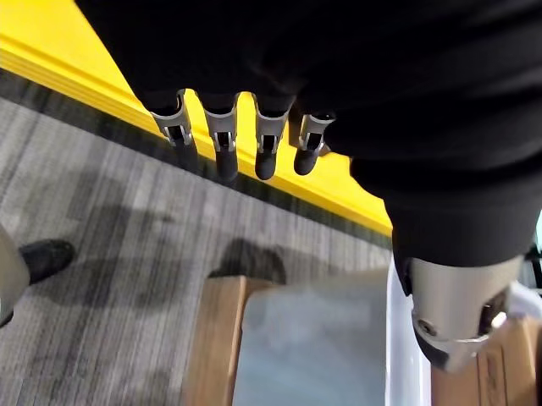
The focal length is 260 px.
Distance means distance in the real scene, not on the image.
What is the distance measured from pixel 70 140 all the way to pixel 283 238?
1.728 ft

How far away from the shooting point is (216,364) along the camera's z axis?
48.4cm

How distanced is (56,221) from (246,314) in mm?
385

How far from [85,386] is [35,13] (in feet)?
1.91

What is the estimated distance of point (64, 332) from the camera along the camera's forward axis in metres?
0.45

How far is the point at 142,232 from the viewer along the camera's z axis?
54.0 centimetres

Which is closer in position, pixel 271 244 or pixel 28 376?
pixel 28 376

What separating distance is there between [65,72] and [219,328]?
1.620ft

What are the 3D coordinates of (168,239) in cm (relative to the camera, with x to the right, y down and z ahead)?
(-24.0, 6.1, 56.4)

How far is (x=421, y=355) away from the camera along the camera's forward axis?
0.749ft

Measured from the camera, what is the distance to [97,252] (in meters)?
0.49

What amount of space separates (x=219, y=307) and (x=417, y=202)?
51.5 centimetres

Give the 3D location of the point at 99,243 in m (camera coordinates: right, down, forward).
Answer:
(-0.343, 0.060, 0.497)

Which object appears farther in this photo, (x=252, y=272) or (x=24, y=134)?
(x=252, y=272)

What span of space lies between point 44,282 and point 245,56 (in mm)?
572

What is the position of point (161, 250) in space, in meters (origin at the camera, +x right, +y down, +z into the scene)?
(-0.249, 0.084, 0.552)

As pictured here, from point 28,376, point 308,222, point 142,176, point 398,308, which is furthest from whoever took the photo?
point 308,222

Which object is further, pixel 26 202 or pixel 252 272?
pixel 252 272

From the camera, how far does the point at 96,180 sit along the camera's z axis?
512mm

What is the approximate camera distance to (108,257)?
19.69 inches

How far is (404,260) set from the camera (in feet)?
0.32

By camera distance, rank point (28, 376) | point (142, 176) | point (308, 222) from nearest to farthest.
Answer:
point (28, 376) < point (142, 176) < point (308, 222)

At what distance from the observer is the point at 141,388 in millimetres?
485
